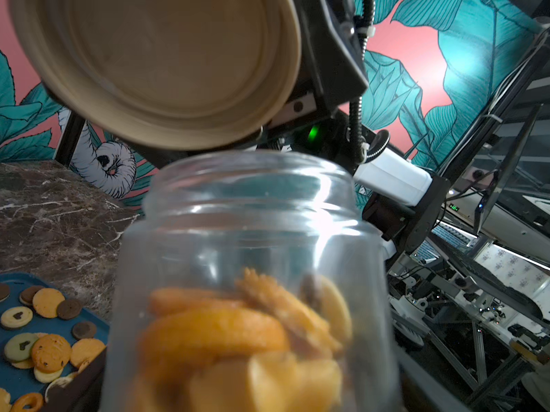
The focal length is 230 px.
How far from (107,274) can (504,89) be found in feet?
3.583

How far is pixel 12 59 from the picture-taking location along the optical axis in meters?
0.452

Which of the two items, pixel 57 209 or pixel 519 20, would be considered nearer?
pixel 57 209

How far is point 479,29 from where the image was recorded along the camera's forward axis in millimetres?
677

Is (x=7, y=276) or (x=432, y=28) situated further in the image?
(x=432, y=28)

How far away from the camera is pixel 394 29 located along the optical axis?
2.187 feet

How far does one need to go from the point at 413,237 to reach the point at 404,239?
0.045ft

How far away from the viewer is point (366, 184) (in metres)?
0.305

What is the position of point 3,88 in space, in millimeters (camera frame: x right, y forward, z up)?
(-627, 459, 255)

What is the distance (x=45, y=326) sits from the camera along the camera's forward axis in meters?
0.292

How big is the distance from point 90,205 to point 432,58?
3.302 ft

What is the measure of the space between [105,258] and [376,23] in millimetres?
882

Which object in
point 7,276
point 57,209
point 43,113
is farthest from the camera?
point 43,113

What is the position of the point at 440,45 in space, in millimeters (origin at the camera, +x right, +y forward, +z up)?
(450, 682, 416)

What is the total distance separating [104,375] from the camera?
0.060 metres

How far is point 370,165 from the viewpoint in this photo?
0.290 meters

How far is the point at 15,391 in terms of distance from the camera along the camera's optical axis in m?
0.229

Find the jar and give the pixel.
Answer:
(248, 249)
